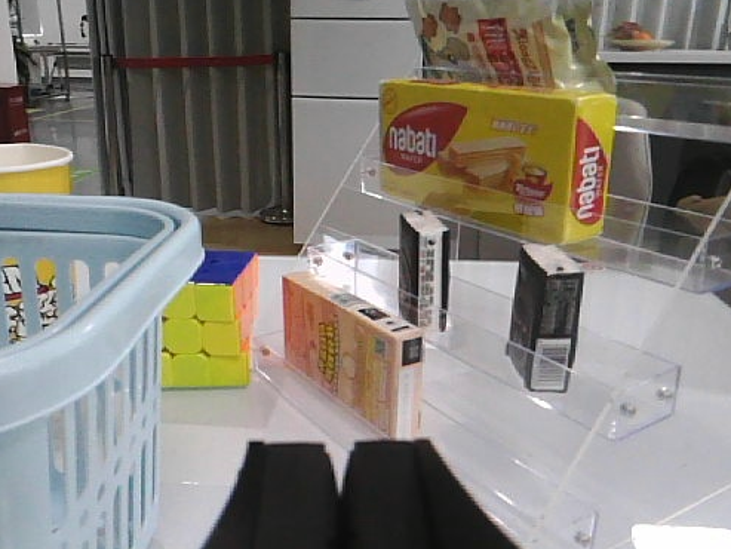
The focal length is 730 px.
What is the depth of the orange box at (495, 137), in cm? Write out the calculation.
Physical span ≈ 8.8 cm
Edge pixels: (489, 223), (499, 88)
Apparent span = √((499 - 489)² + (223 - 88)²) = 135 px
Depth = focal length × physical span / apparent span = 730 × 8.8 / 135 = 47.6 cm
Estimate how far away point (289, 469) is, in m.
0.103
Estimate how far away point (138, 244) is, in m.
0.384
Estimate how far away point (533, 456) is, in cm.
49.5
